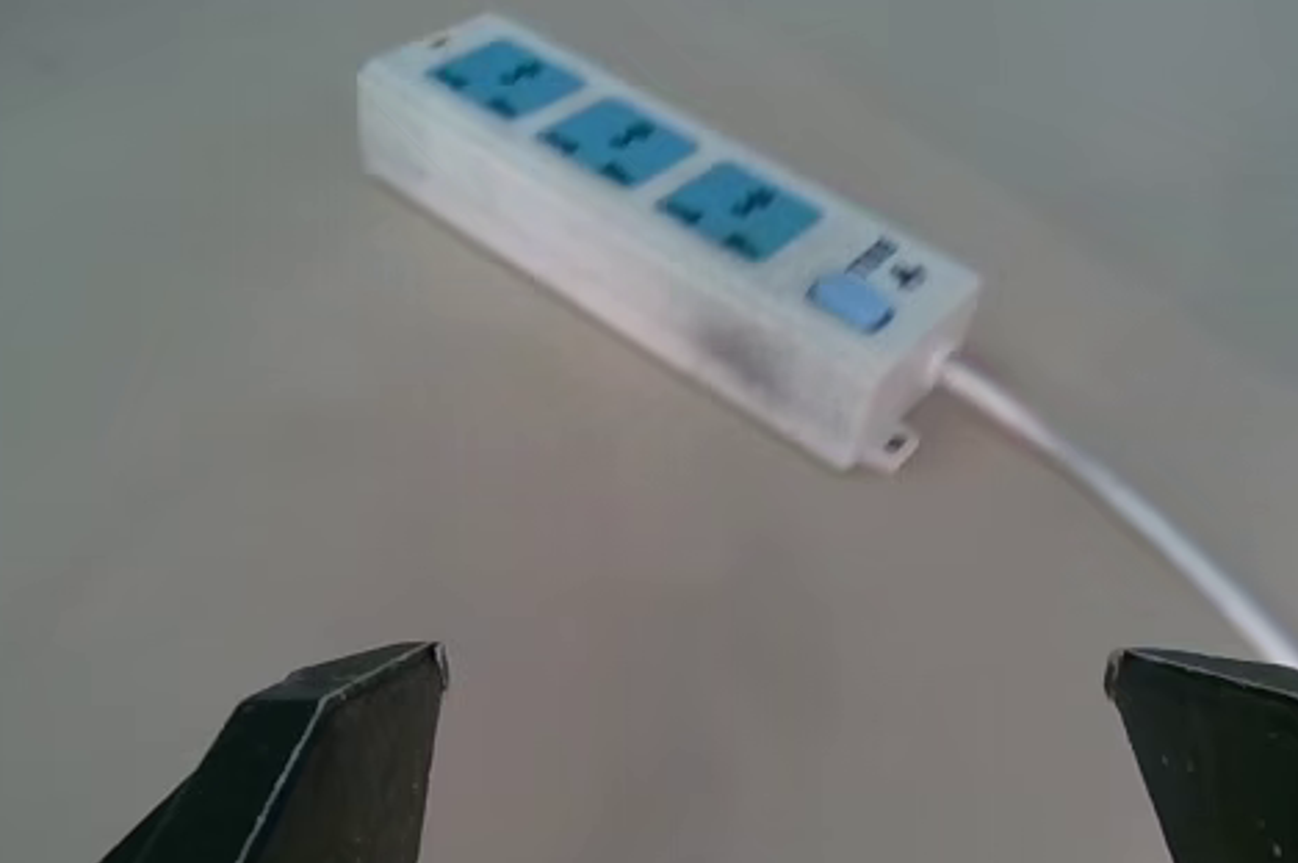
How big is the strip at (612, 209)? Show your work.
Real size ≈ 17.9 cm
Endpoints: (363, 72), (933, 385)
Size in pixels = √((933 - 363)² + (385 - 72)²) = 650 px
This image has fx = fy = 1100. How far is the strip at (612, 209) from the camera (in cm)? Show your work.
Distance from the camera = focal length × real size / size in pixels = 1100 × 17.9 / 650 = 30.3 cm
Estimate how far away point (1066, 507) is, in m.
0.29
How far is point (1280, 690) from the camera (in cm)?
7.7
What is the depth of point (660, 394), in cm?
28.8
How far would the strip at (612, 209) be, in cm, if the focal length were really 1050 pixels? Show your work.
Distance from the camera = focal length × real size / size in pixels = 1050 × 17.9 / 650 = 28.9 cm
